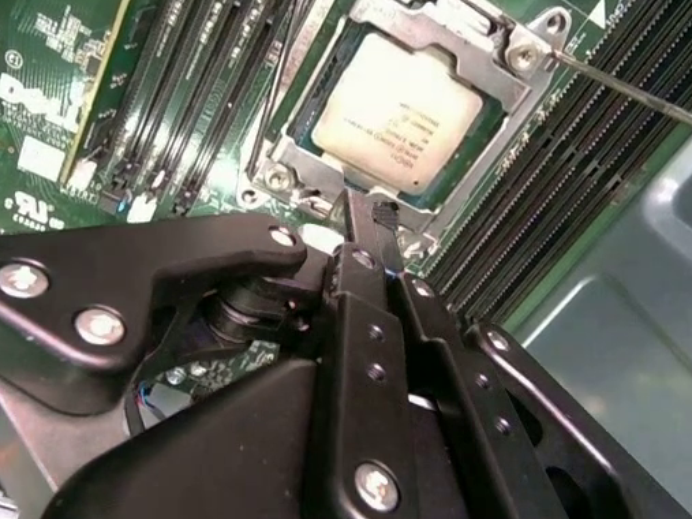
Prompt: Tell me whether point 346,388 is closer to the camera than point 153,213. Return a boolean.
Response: true

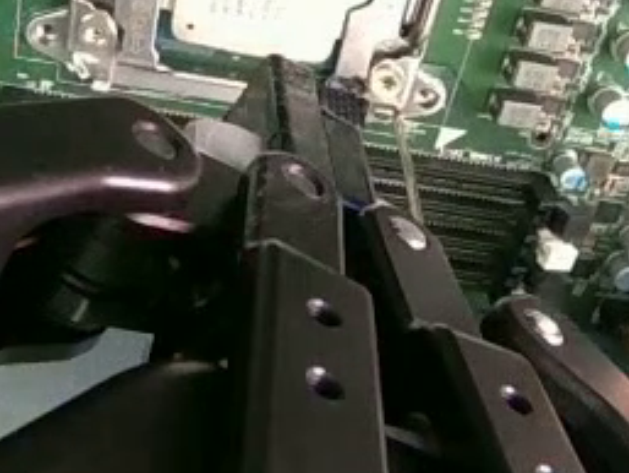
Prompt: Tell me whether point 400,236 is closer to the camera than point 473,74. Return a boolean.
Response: true

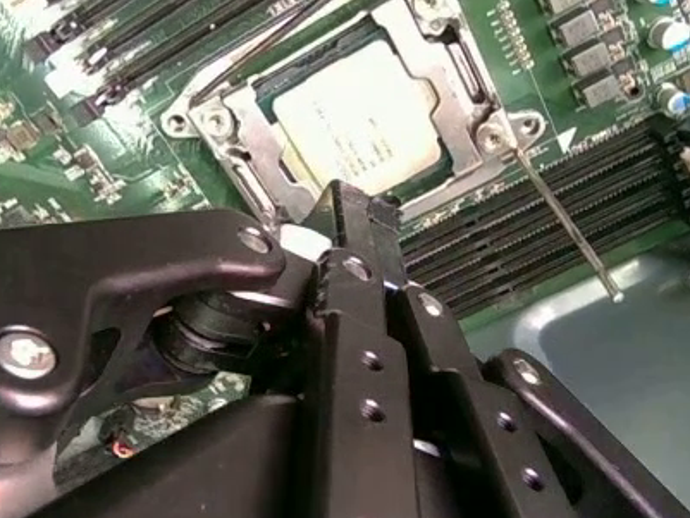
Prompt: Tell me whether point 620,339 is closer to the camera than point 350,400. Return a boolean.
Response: false

